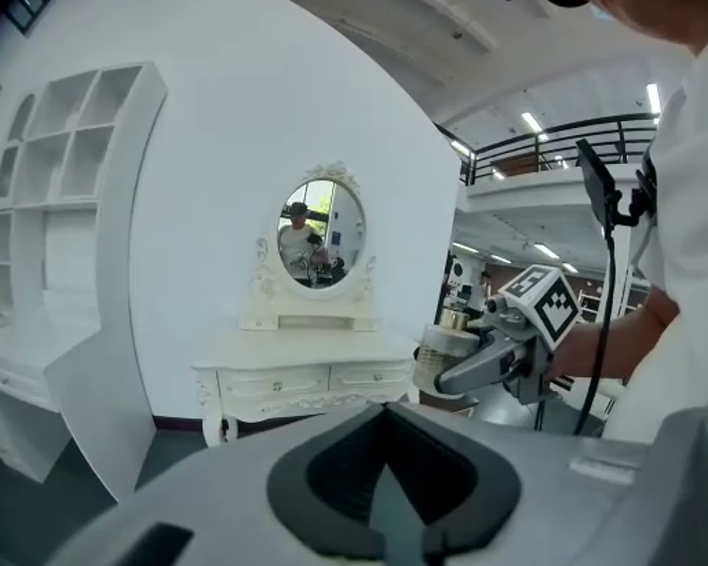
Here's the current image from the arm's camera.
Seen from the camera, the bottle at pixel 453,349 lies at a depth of 0.6 feet.
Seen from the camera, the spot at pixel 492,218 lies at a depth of 9.8 feet.
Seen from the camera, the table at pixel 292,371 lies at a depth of 2.5 feet.
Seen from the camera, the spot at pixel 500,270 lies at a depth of 17.5 feet.
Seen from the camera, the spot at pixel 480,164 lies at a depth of 9.9 feet.
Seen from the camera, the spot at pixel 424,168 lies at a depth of 4.8 feet.
